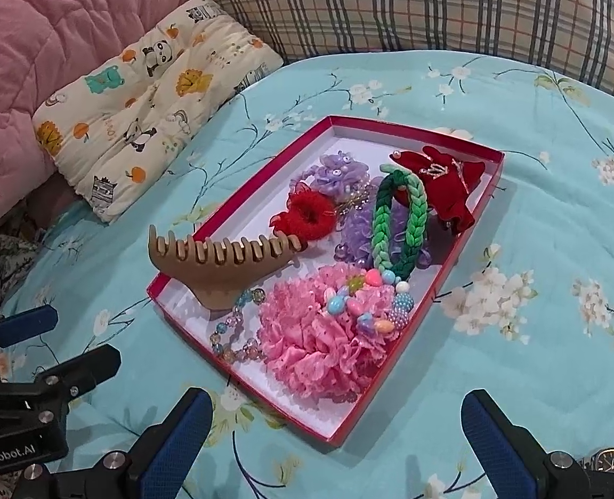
Q1. Camera distance of the spot at pixel [187, 184]?
A1. about 41.1 centimeters

Q2. How far would I have to move to get from the spot at pixel [187, 184] to the spot at pixel [423, 222] in a straight line?
A2. about 31.8 centimeters

Q3. Quick one: the spot at pixel [273, 141] nearer the lens than the spot at pixel [334, 387]?
A3. no

Q4. how far away is the spot at pixel [334, 387] from the spot at pixel [273, 141]
A4. about 33.0 centimeters

